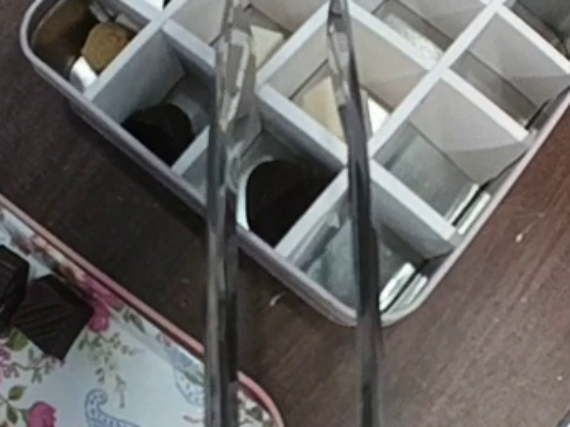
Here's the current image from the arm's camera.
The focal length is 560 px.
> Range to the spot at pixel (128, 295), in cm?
Maybe 21.3 centimetres.
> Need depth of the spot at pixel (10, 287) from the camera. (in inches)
That's 8.0 inches.
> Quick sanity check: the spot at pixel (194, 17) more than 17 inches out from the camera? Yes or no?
no
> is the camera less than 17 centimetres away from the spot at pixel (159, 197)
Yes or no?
no
